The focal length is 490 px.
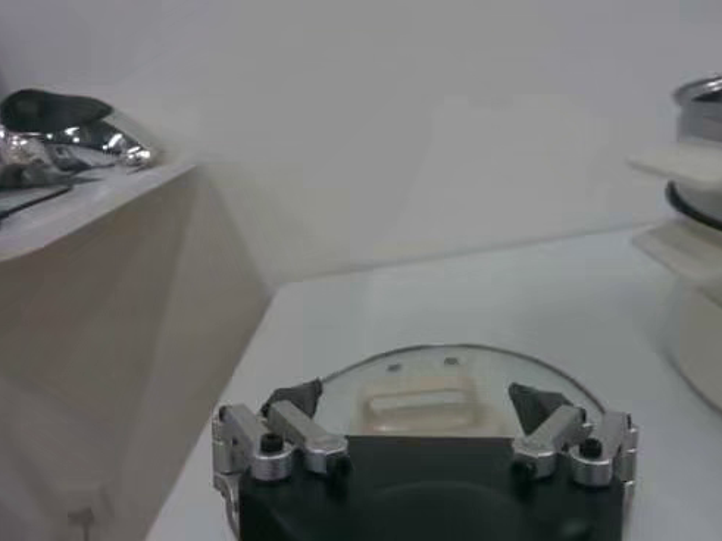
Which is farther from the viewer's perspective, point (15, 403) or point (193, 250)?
point (15, 403)

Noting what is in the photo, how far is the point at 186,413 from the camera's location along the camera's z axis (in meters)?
0.858

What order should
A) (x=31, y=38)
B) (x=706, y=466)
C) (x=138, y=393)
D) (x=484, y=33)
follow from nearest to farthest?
(x=706, y=466)
(x=484, y=33)
(x=31, y=38)
(x=138, y=393)

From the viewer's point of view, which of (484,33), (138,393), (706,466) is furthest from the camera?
(138,393)

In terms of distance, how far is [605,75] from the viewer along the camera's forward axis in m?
0.579

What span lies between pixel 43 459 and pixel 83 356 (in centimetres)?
26.3

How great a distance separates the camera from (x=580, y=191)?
640 mm

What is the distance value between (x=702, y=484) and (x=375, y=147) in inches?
19.93

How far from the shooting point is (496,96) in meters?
0.604

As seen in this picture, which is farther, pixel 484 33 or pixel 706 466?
pixel 484 33

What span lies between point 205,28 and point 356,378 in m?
0.466

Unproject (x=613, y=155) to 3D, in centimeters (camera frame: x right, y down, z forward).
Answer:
(33.7, -15.3, 61.6)

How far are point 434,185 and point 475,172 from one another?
0.058 meters

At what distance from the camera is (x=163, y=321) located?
785 mm

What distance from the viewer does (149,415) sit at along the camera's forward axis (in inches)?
34.08

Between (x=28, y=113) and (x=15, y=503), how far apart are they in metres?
0.795

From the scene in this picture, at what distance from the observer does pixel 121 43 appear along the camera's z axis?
2.058 feet

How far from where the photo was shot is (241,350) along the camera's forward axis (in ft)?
2.608

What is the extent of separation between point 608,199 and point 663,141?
9.9 centimetres

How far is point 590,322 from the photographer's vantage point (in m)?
0.469

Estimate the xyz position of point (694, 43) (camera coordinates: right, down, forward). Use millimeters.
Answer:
(406, -276, 552)

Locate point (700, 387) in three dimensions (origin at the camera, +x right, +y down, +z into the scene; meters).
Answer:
(0.256, 0.088, 0.342)

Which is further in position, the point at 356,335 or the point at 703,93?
the point at 356,335
